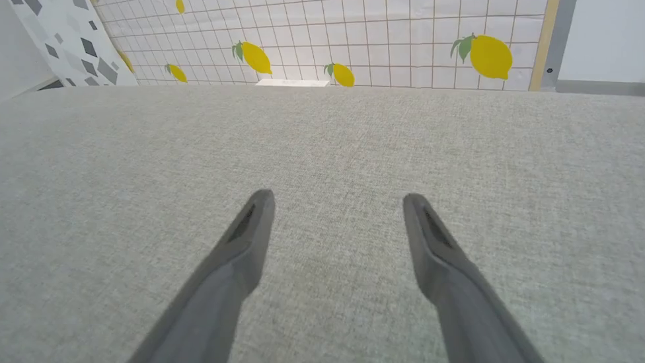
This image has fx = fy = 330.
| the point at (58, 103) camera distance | 39.7 centimeters |
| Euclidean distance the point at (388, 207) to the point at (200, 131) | 17.0 centimeters |
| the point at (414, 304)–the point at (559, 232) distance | 6.7 centimeters |
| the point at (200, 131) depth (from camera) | 25.5 centimeters |
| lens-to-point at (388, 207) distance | 15.3 centimeters |
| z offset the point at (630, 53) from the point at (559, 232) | 51.3 centimeters |
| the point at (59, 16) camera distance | 107.2 centimeters |
